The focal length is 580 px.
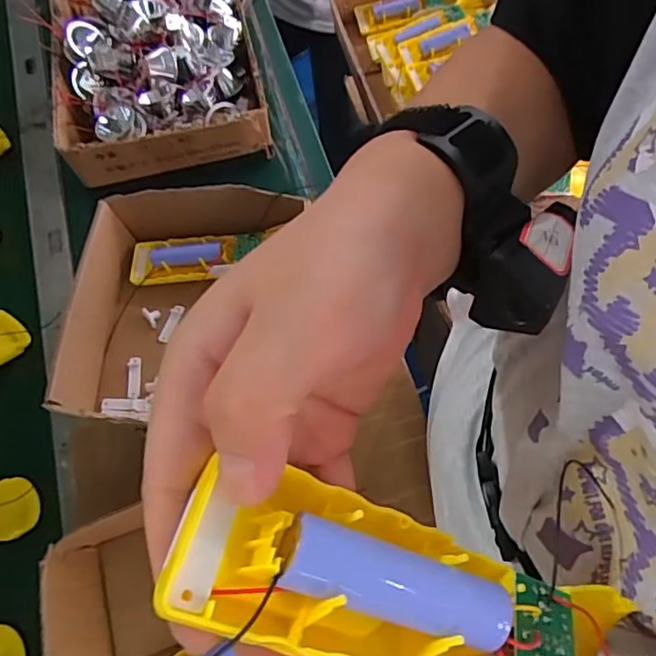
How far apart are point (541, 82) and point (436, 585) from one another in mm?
222

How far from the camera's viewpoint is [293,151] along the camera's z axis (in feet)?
2.266

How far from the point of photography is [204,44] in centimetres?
68.0

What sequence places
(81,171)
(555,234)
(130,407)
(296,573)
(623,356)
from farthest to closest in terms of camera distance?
(81,171)
(130,407)
(555,234)
(623,356)
(296,573)

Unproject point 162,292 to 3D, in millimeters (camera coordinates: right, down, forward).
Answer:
(-151, -34, 565)

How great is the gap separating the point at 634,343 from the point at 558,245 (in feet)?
0.205

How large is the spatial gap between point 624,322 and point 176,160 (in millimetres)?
568

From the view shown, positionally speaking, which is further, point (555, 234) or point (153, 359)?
point (153, 359)

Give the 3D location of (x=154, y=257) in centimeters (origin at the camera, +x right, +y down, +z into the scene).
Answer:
(-15.6, -6.6, 55.6)

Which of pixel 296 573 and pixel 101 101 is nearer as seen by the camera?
pixel 296 573

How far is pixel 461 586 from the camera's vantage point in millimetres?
157

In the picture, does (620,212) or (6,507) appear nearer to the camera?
(620,212)

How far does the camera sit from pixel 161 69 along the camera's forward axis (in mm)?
649

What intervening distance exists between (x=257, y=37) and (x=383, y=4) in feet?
0.616

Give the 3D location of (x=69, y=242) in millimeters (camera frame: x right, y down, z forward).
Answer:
(-281, -96, 681)

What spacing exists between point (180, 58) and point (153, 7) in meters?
0.086

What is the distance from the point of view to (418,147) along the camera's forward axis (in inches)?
8.40

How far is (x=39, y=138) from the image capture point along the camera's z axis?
0.742m

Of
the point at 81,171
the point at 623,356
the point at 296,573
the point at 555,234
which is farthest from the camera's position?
the point at 81,171

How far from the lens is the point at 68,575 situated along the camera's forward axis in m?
0.483

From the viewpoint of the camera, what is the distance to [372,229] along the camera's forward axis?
16.8cm

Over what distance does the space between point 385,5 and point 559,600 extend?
0.824 meters

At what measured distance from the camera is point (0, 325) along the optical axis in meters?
0.632
